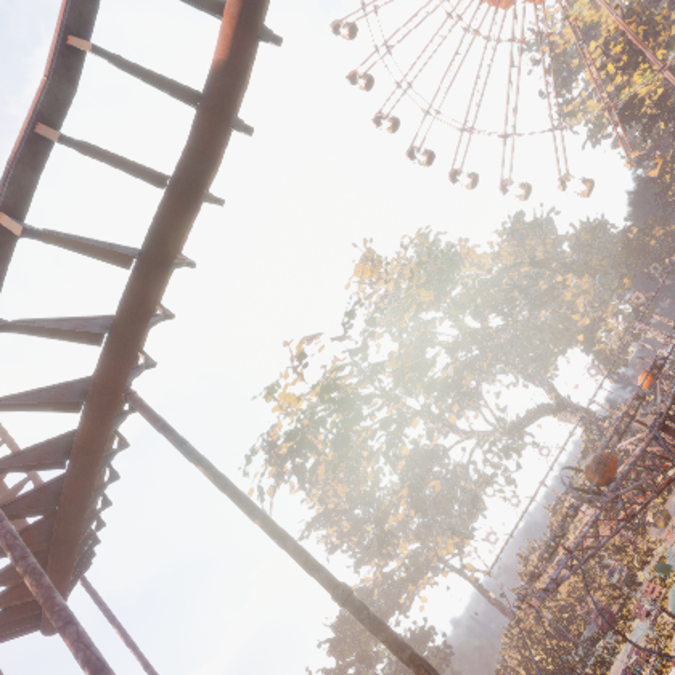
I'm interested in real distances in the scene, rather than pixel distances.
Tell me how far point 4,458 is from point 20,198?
3.01 metres

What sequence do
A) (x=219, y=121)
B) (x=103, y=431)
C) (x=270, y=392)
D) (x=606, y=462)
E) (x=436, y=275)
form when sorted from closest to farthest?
(x=219, y=121), (x=103, y=431), (x=606, y=462), (x=270, y=392), (x=436, y=275)

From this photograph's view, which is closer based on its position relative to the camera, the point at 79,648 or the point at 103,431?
the point at 79,648

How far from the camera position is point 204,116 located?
5012mm

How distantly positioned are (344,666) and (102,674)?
61969 millimetres

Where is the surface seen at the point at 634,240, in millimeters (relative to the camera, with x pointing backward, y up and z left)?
(-67383, 13138, -39656)

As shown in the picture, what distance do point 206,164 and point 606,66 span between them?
57732 millimetres

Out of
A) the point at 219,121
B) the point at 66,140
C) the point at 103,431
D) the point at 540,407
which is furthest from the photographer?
the point at 540,407

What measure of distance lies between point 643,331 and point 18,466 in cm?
7397

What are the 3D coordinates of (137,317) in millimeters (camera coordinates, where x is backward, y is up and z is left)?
(-5432, 226, 2093)

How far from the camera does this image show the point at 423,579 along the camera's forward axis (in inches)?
2381

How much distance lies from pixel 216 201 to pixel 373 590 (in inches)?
2441

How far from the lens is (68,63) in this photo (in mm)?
4591

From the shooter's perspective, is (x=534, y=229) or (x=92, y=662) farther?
(x=534, y=229)

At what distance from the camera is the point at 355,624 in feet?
199

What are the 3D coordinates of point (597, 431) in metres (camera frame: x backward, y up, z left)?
(-43.52, -7.84, -22.01)

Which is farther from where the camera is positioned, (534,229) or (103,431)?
(534,229)

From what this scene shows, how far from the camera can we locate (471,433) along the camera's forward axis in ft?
144

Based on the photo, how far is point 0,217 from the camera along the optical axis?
4734 mm

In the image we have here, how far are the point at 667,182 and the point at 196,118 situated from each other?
62.9m

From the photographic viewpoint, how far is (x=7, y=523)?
5076 millimetres

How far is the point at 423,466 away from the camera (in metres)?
66.1

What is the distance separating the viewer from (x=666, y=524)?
27084 mm
